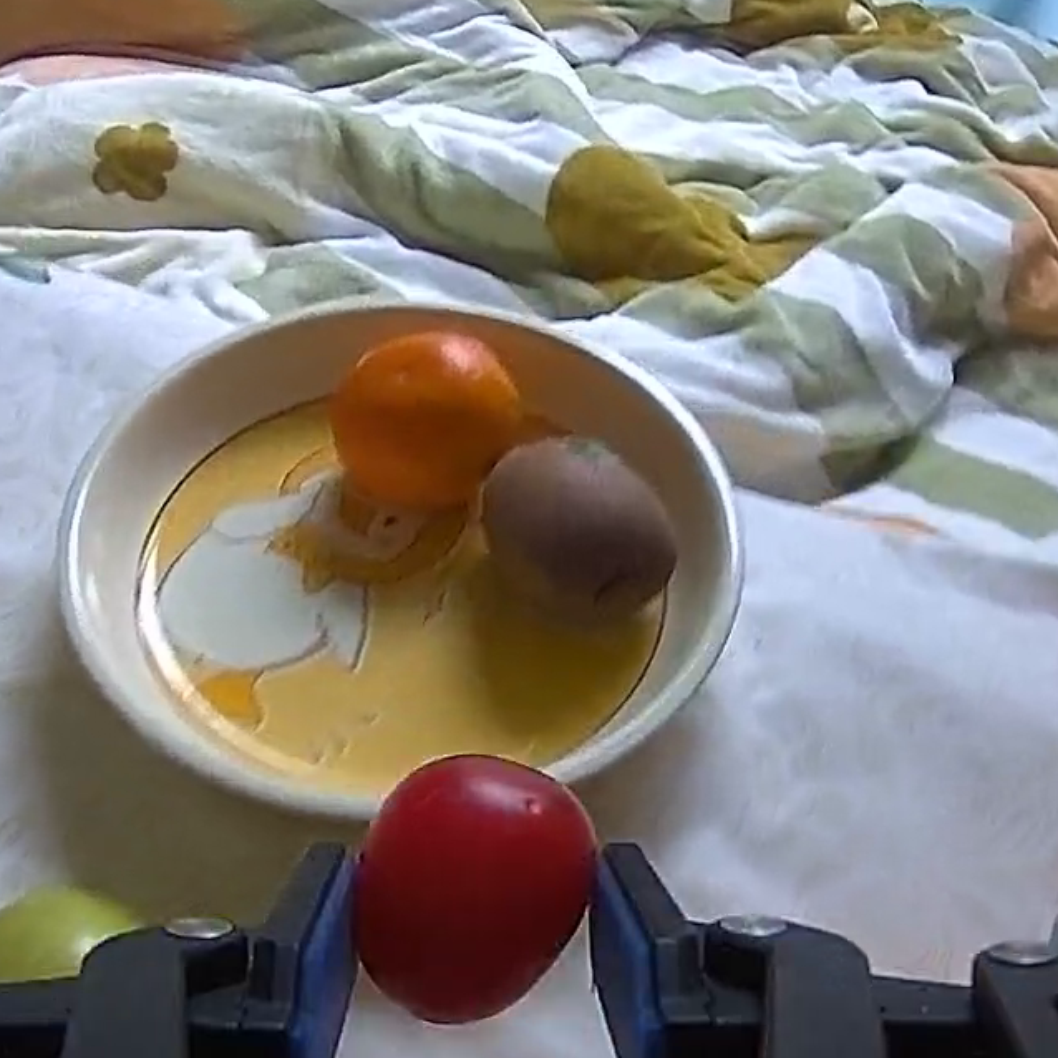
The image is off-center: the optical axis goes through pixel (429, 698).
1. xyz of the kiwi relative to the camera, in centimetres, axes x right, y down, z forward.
(3.1, -1.4, 33.5)
